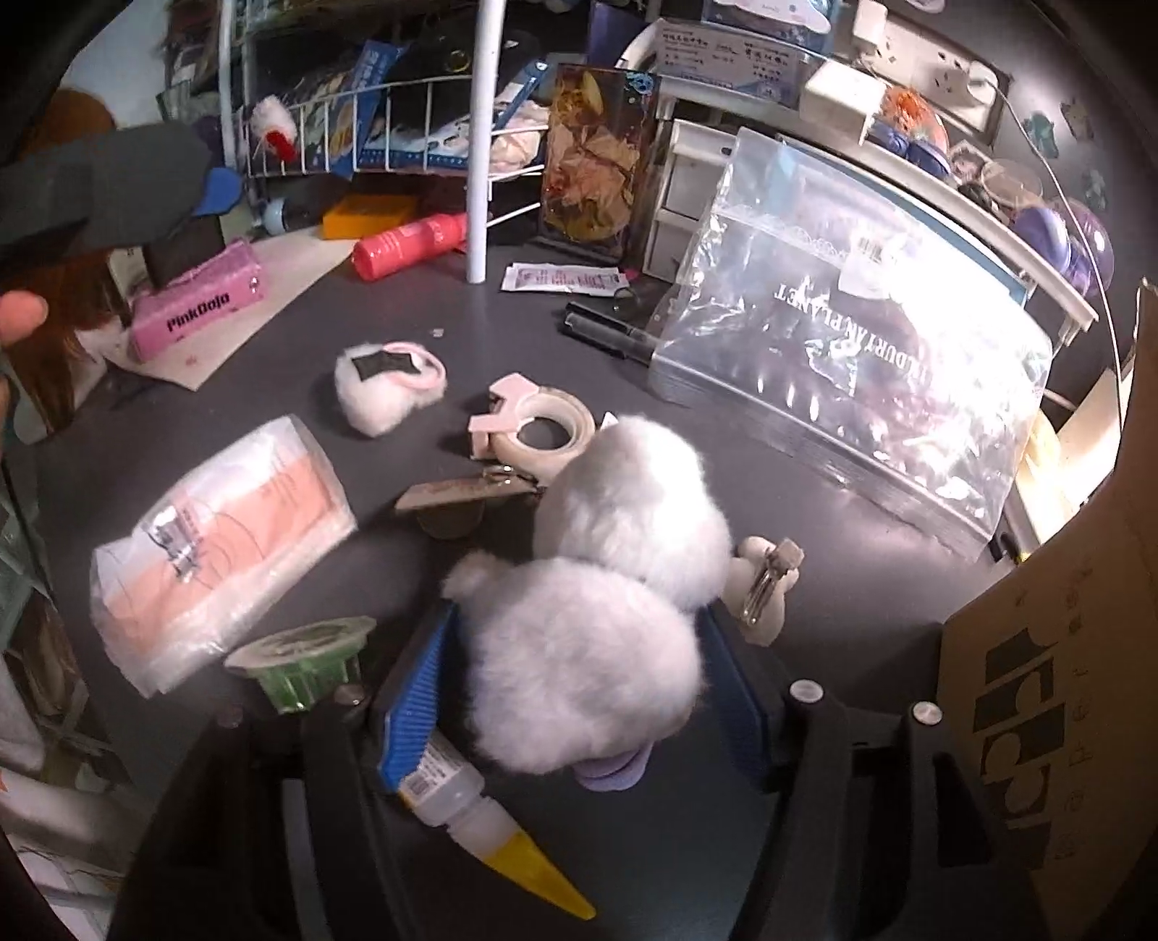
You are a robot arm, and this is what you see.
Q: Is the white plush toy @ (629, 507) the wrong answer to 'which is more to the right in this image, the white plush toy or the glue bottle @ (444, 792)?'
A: no
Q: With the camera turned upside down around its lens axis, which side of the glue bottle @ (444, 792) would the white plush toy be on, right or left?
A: left
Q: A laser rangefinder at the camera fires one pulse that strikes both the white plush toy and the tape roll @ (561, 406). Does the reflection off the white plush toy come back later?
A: no
